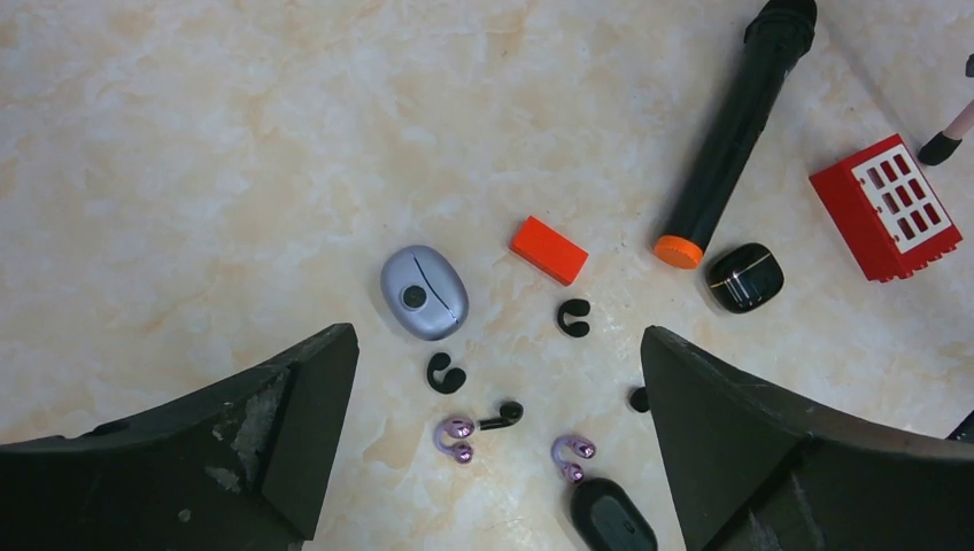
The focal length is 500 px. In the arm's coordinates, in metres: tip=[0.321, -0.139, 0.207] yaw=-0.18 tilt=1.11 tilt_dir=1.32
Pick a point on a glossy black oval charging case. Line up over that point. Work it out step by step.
Glossy black oval charging case: pixel (746, 276)
Going straight down, the gripper lands at: (459, 371)
Error right in the image ≈ 0.202 m
Error up in the image ≈ 0.066 m
Image right, in the arm's axes = (cos(yaw), sin(yaw)) = (cos(-0.18), sin(-0.18)) = (0.984, -0.179)
Image up, in the arm's axes = (-sin(yaw), cos(yaw)) = (0.179, 0.984)
Move = error right · image right + error up · image up = 0.202 · (0.984, -0.179) + 0.066 · (0.179, 0.984) = (0.211, 0.029) m
Target = tip + move = (0.321, -0.139) + (0.211, 0.029) = (0.532, -0.110) m
Distance to move = √(0.211² + 0.029²) = 0.213 m
Lined up before the move (within 0.02 m)? 0.213 ≥ 0.02, so no
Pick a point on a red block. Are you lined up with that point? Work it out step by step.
Red block: pixel (539, 243)
Going straight down, the gripper lands at: (459, 371)
Error right in the image ≈ 0.053 m
Error up in the image ≈ 0.086 m
Image right, in the arm's axes = (cos(yaw), sin(yaw)) = (cos(-0.18), sin(-0.18)) = (0.984, -0.179)
Image up, in the arm's axes = (-sin(yaw), cos(yaw)) = (0.179, 0.984)
Move = error right · image right + error up · image up = 0.053 · (0.984, -0.179) + 0.086 · (0.179, 0.984) = (0.068, 0.075) m
Target = tip + move = (0.321, -0.139) + (0.068, 0.075) = (0.389, -0.064) m
Distance to move = √(0.068² + 0.075²) = 0.101 m
Lined up (within 0.02 m)? 0.101 ≥ 0.02, so no
